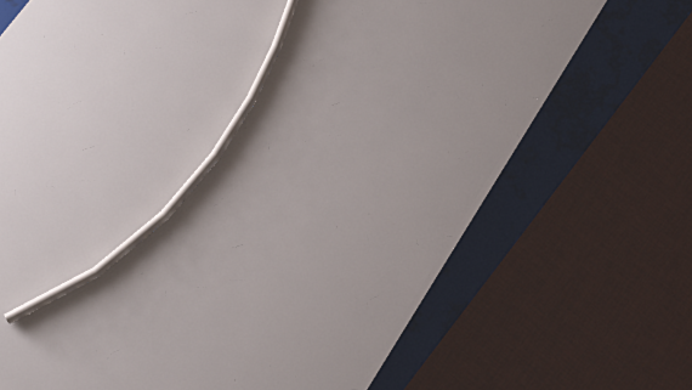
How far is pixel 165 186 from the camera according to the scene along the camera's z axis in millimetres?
450

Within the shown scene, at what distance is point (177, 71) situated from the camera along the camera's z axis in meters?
0.47

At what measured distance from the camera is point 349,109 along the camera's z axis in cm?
46.9

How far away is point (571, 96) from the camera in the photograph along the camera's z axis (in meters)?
0.69

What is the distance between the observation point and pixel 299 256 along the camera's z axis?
0.45m

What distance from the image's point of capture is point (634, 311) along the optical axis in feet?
4.67

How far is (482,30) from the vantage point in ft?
1.60

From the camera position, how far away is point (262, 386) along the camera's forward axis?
0.43 metres
